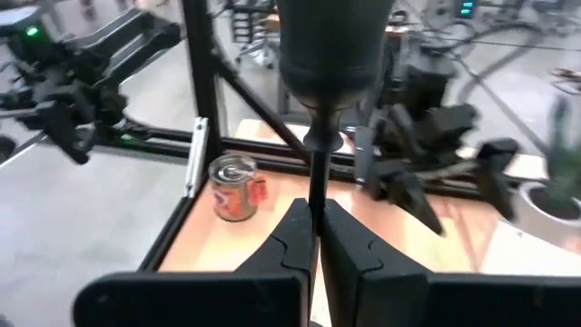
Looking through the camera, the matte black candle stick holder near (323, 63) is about 7.6 cm away.
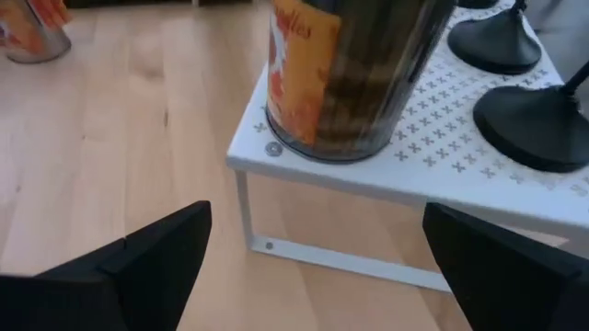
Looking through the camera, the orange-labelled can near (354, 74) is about 11.6 cm away.
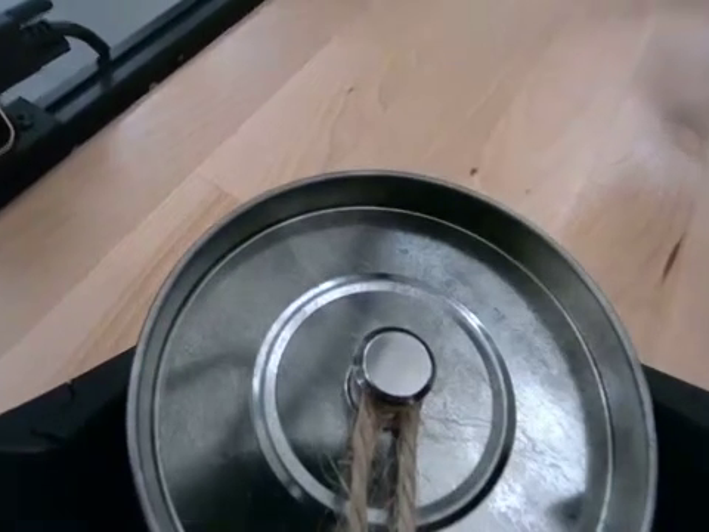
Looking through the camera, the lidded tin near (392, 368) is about 7.5 cm away.
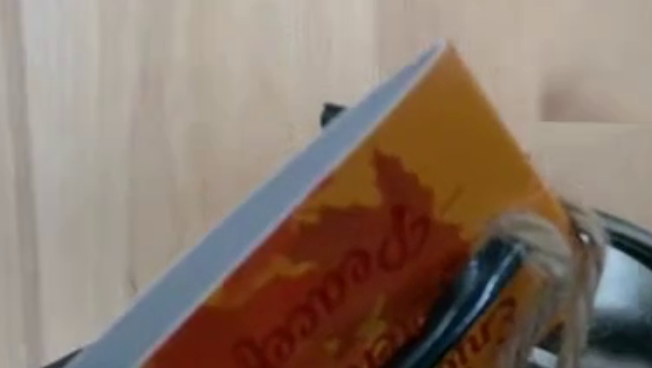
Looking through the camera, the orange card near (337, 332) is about 5.8 cm away.
